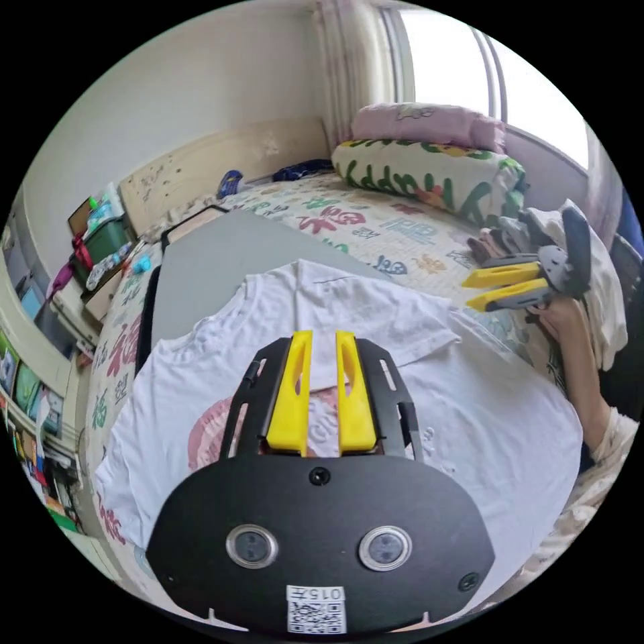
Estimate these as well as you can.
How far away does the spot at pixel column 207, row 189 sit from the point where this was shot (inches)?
88.7
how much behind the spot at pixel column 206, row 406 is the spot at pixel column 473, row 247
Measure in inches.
11.1
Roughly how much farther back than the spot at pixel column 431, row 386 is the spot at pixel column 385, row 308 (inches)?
6.2
